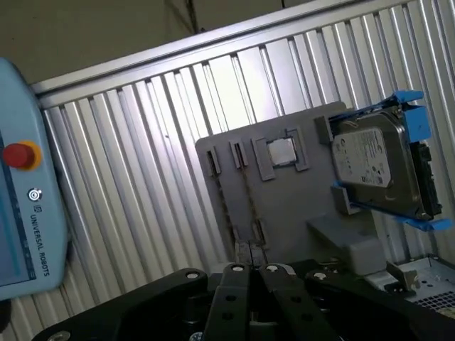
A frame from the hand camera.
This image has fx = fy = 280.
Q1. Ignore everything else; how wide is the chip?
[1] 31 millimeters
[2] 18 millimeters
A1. 1

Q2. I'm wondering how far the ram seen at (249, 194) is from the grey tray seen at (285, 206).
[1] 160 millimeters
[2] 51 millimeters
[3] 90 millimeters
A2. 2

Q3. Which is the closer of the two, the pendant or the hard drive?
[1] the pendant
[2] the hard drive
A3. 2

